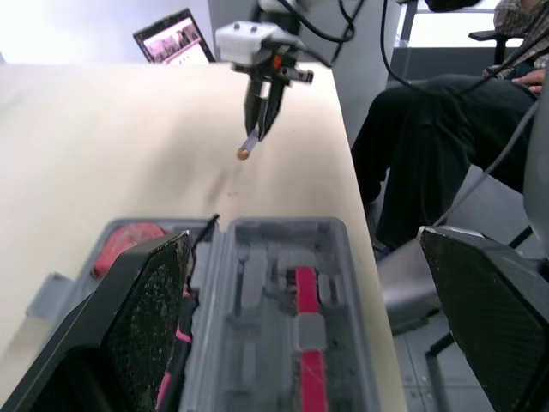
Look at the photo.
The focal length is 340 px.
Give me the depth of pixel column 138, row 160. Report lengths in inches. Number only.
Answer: 17.6
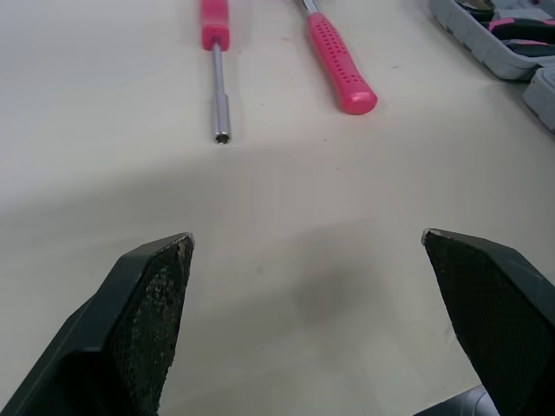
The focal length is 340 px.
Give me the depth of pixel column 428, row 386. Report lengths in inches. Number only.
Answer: 4.9
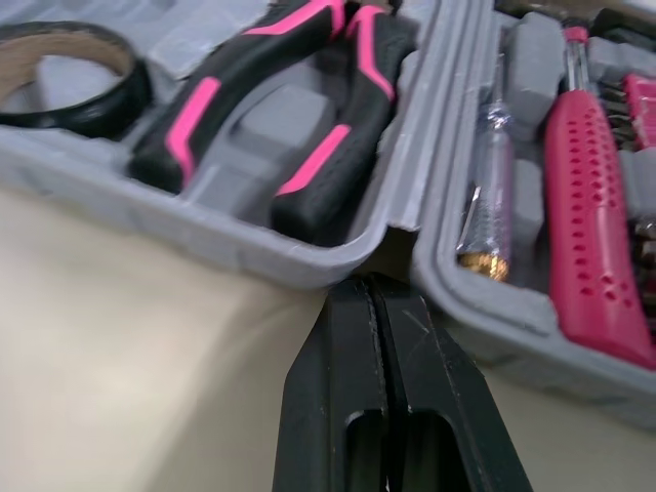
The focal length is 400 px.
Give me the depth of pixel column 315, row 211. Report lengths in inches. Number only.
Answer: 3.4
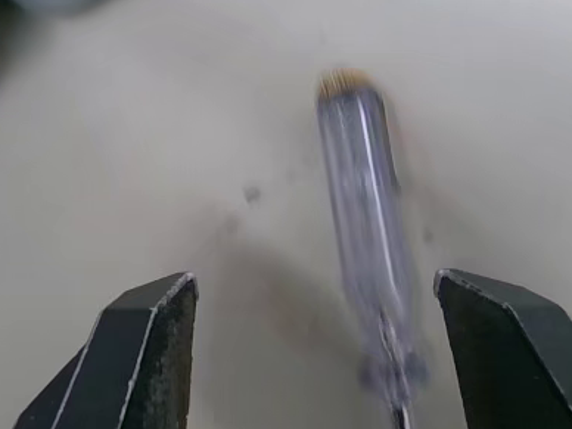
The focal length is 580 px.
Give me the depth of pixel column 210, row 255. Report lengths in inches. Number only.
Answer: 4.8
